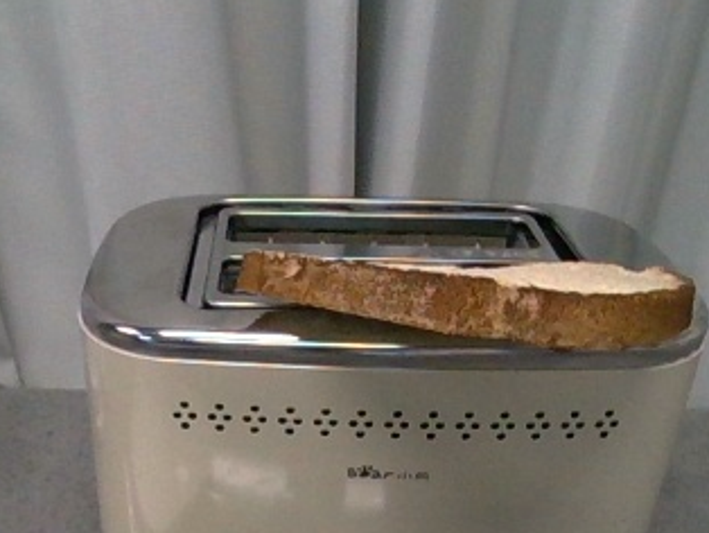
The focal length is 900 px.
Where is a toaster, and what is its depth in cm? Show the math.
Location: (344, 488)
Endpoints: (92, 424), (672, 439)
Size in the image = √((672 − 92)² + (439 − 424)²) = 580 px
Actual size ≈ 23.0 cm
Distance = focal length × actual size ÷ size in the image = 900 × 23.0 ÷ 580 = 35.7 cm
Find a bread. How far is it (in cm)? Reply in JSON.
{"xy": [549, 306], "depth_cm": 25.2}
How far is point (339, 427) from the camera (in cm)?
33.9
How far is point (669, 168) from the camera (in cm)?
60.9
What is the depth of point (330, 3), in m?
0.512
